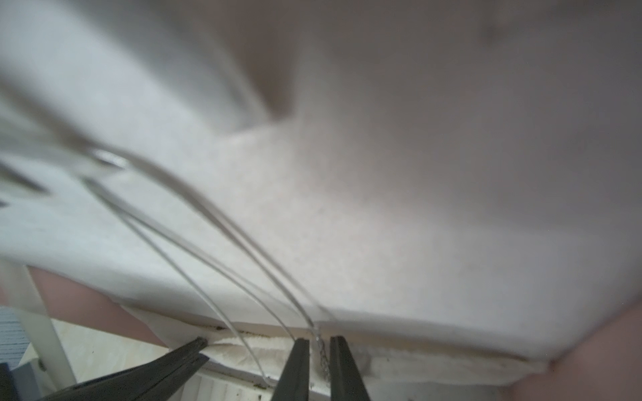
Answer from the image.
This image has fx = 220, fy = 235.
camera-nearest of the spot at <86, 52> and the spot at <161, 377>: the spot at <86, 52>
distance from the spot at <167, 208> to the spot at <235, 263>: 29 millimetres
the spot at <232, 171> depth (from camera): 44 millimetres
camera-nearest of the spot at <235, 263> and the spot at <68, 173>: the spot at <68, 173>
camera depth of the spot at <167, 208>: 55 millimetres
